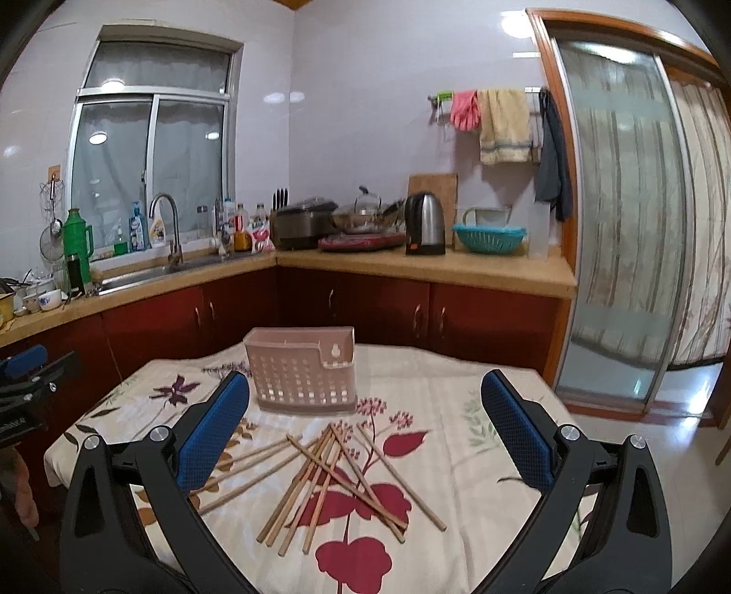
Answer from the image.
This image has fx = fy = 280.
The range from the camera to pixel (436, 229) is 960 millimeters.
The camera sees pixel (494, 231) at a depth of 905 millimeters.
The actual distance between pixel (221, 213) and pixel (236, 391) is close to 1596 millimeters.
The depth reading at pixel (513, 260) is 890 millimeters.
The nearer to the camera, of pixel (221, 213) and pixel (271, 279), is pixel (271, 279).
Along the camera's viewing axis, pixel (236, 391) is 99 millimeters out.
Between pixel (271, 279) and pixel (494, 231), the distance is 940 millimeters.
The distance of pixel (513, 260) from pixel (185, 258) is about 1574 millimeters.
